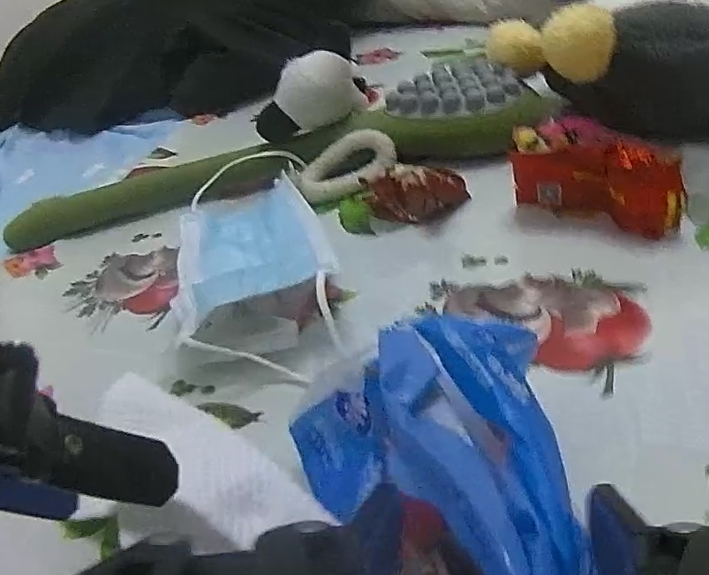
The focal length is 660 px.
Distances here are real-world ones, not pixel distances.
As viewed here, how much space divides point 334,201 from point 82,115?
421mm

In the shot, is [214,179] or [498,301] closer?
[498,301]

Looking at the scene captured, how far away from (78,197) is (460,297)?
0.341 meters

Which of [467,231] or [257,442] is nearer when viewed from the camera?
[257,442]

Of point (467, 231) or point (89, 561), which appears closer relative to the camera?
point (89, 561)

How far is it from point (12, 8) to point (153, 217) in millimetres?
1157

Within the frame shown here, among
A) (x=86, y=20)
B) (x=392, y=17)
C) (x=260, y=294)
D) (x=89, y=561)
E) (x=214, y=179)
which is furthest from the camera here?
(x=392, y=17)

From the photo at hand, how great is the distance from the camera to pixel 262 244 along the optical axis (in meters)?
0.412

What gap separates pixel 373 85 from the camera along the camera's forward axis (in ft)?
2.013

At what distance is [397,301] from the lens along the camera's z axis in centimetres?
34.8

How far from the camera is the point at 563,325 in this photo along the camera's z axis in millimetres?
304

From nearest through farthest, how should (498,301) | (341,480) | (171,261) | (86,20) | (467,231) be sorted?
1. (341,480)
2. (498,301)
3. (467,231)
4. (171,261)
5. (86,20)

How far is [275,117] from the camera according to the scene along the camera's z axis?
46.5cm

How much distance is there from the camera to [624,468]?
230mm

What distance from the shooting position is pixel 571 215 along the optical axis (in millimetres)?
381

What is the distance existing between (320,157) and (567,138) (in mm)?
174

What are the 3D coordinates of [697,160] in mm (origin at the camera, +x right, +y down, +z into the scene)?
(213, -85, 367)

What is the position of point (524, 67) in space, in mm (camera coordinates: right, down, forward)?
(120, -166, 456)

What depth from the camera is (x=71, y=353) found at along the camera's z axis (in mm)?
374

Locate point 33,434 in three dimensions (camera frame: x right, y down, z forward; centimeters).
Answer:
(-7.1, 2.9, 12.7)

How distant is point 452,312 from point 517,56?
0.230 m

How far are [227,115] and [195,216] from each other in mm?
223

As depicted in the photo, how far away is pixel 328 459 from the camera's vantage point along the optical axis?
186mm
